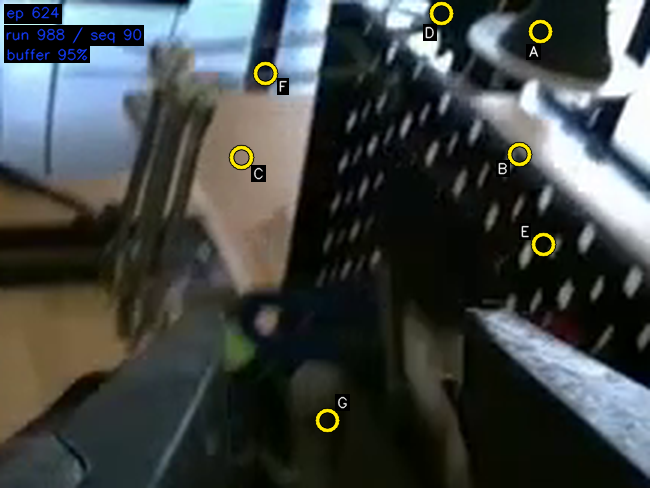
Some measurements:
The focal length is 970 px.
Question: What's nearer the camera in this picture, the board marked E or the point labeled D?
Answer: board marked E

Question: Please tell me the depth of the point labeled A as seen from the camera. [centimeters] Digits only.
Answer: 211.9

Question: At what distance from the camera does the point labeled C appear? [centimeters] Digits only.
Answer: 122.6

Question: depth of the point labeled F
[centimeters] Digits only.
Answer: 279.0

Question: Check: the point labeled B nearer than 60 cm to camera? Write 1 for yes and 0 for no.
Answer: 1

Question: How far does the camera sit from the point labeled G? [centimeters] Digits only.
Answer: 41.0

